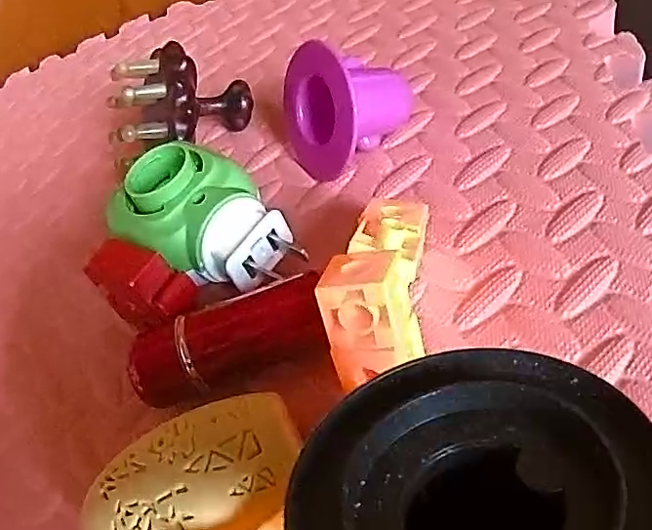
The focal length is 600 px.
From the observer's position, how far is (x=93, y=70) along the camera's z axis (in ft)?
1.385

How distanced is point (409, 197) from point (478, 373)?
0.489ft

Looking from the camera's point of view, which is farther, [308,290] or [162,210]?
[162,210]

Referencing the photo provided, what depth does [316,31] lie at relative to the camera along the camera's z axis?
1.126ft

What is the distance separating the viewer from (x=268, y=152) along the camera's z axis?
274mm

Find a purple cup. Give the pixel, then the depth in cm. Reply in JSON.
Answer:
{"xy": [338, 119], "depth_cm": 22.3}

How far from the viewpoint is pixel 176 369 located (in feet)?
0.605

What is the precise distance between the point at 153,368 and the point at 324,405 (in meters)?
0.057

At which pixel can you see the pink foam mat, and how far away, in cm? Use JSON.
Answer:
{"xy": [500, 147], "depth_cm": 23.2}

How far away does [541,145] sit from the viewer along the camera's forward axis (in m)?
0.226

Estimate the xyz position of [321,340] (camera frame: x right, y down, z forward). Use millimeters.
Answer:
(-2, 23, 182)

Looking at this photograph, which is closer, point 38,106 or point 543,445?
point 543,445

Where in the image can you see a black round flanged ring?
(485, 519)

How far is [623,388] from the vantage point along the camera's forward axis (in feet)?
0.499

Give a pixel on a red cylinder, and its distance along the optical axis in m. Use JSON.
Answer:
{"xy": [215, 337], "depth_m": 0.182}

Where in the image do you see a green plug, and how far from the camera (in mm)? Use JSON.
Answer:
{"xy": [187, 207], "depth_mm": 211}

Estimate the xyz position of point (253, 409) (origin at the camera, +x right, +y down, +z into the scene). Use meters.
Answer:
(-0.021, 0.039, 0.162)

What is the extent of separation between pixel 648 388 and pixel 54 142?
14.61 inches

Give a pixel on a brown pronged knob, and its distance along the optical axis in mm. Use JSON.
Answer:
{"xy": [173, 99], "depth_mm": 247}

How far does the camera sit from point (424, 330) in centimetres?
18.8

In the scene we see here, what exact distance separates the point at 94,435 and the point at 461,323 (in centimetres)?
13.9

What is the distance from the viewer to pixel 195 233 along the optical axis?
0.207m

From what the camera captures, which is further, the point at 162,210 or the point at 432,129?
the point at 432,129
